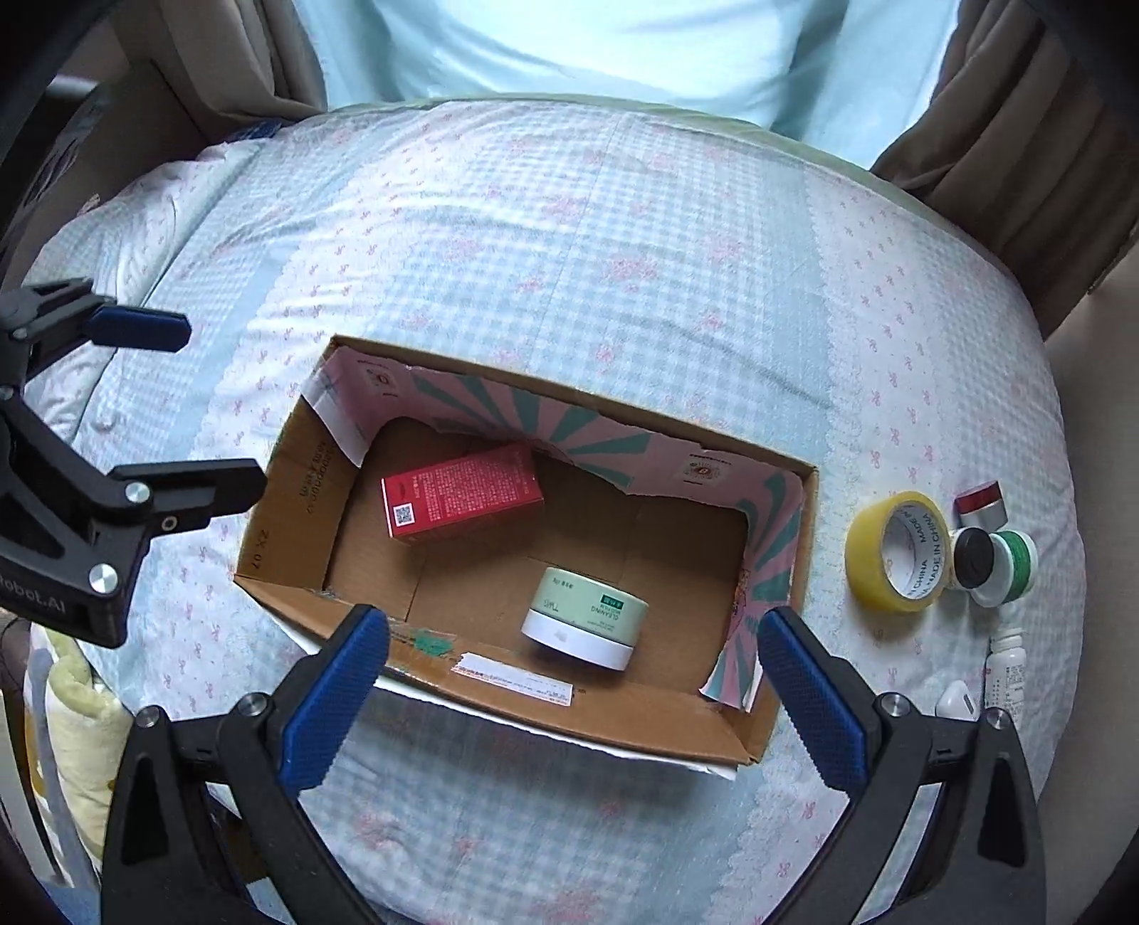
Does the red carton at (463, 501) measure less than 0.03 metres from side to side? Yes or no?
No
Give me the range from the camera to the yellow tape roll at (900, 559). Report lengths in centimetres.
The depth is 29.4 centimetres.
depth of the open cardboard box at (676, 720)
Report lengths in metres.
0.214 metres from the camera.
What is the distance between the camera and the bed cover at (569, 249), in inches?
It's roughly 14.8 inches from the lens.
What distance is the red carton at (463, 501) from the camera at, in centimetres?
Roughly 27.3 centimetres from the viewpoint.
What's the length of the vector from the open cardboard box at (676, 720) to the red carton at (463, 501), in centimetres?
roughly 18.5 centimetres
